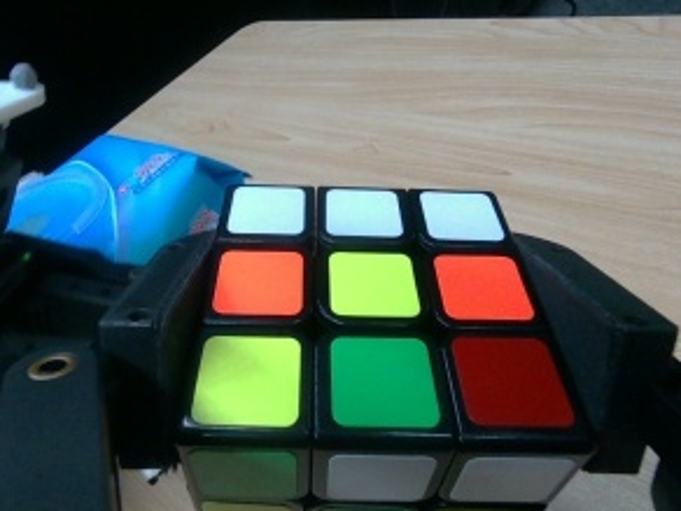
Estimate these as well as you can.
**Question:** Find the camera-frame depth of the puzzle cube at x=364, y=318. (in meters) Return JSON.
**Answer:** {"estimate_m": 0.085}

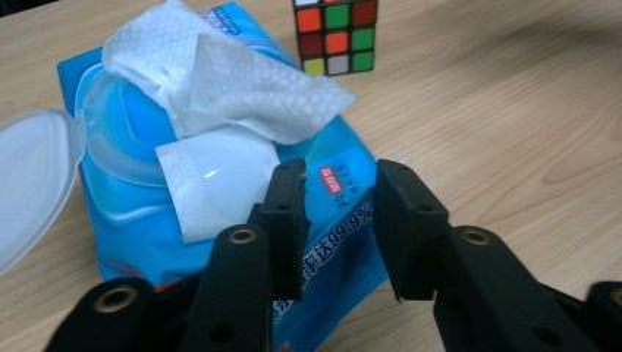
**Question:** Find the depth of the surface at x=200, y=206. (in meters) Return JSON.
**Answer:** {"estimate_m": 0.107}

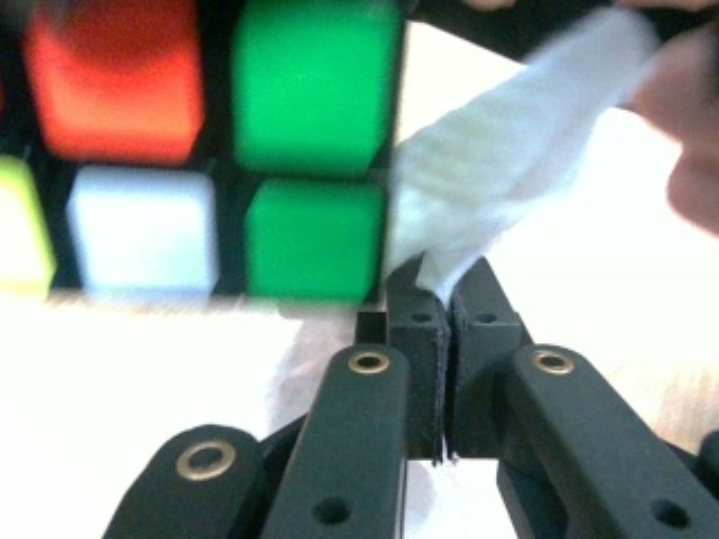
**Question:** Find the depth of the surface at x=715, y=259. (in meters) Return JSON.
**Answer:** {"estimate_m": 0.246}

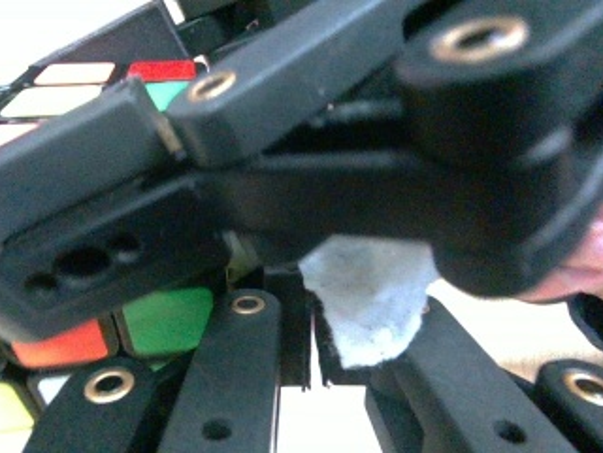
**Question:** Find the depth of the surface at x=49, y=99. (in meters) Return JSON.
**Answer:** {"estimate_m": 0.063}

